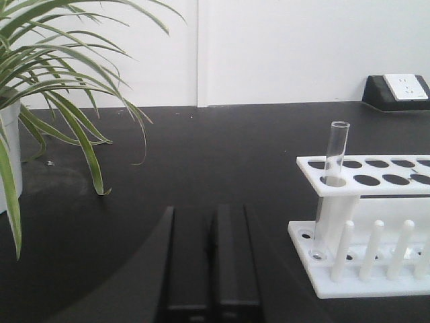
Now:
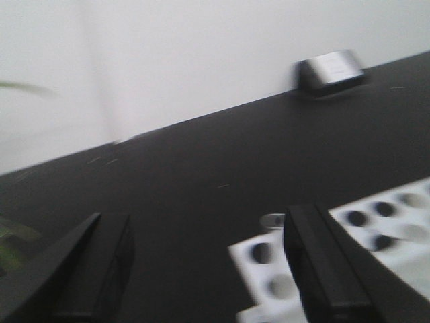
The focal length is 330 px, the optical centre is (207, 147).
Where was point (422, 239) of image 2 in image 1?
out of view
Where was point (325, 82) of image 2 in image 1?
[395, 97]
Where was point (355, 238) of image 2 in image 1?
[401, 171]
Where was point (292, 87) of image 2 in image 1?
[360, 98]
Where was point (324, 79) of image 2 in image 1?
[397, 95]
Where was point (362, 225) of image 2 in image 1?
[408, 166]
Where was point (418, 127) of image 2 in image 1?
out of view
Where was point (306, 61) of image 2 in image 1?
[382, 76]
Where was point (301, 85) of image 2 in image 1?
[371, 97]
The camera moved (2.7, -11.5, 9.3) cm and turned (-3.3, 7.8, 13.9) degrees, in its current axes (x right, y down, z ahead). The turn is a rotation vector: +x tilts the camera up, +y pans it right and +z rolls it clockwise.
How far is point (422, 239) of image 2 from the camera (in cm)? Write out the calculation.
Same point in image 1: out of view, so can't triangulate
Depth by eye ≈ 26.8 cm
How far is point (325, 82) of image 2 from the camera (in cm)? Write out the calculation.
Same point in image 1: (395, 97)
Lens distortion: small
Corrected for the turn = (395, 97) rotated by (3.3, -7.8, -13.9) degrees = (323, 45)
Parallax in y = 45 − 82 = -37 px
Pixels from centre = 45 − 147 = -102 px
Depth = (focal length × move down − pixels from centre × move ahead) / parallax = (330 × (-11.5) − (-102) × 9.3) / (-37) = (-3795 − (-948.6)) / (-37) = -2846.4 / (-37) = 76.9 cm
